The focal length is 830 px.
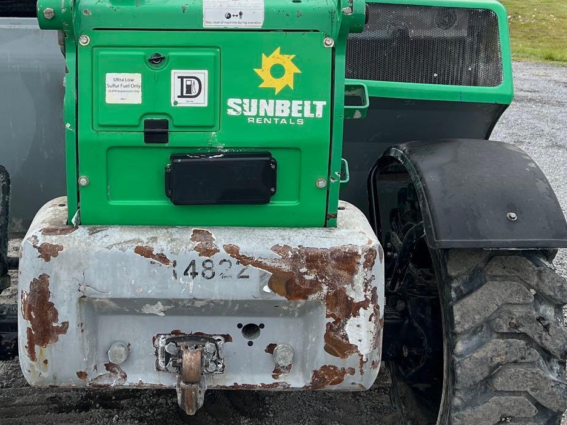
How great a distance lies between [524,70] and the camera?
40.7 ft

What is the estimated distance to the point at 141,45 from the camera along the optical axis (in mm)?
2485

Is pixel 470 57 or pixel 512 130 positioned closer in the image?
pixel 470 57

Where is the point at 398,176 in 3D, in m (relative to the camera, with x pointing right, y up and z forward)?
(0.47, 0.15, 3.55)

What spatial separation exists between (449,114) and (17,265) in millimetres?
2008

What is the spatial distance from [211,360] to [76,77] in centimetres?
96

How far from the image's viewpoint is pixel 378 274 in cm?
256

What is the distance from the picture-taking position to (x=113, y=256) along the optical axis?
2.43 m

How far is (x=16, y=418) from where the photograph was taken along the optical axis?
11.1 ft

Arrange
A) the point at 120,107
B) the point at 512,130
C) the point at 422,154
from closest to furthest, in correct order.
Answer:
the point at 120,107 < the point at 422,154 < the point at 512,130

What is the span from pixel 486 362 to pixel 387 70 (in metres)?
1.42

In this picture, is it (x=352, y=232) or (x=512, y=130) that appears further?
(x=512, y=130)

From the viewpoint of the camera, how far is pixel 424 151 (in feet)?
9.83

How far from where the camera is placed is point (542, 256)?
2836 millimetres

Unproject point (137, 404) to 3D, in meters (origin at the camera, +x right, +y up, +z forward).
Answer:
(-0.61, -0.80, 3.52)

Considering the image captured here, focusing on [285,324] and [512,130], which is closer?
[285,324]

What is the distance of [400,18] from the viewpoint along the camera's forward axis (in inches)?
142

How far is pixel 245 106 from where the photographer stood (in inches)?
100

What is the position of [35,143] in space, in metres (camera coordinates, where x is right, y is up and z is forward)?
(-1.11, 0.30, 3.64)

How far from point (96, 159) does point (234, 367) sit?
2.51 ft

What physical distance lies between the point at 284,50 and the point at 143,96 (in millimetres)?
454

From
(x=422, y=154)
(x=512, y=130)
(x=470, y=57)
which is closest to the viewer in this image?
(x=422, y=154)

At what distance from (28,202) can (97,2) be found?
63.0 inches
